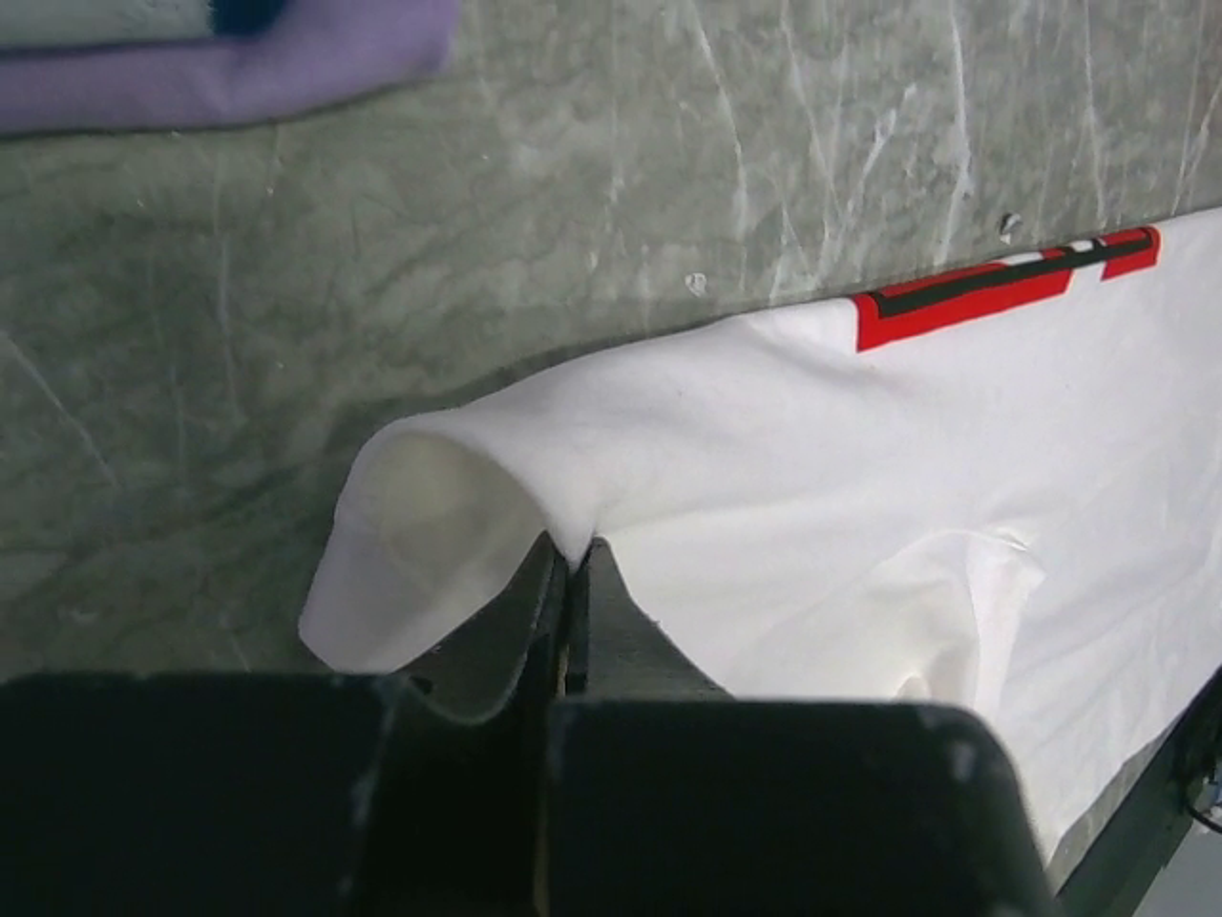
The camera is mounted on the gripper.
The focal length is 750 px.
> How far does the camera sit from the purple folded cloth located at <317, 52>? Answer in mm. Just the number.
128
